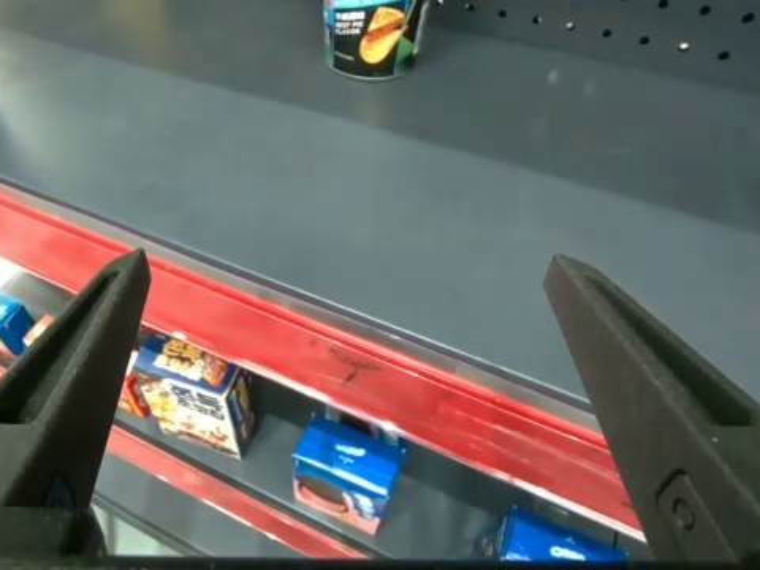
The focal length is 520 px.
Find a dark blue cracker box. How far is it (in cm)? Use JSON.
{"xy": [345, 461], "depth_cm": 46.0}
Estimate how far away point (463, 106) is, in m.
0.374
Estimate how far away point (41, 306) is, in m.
0.675
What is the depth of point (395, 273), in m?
0.283
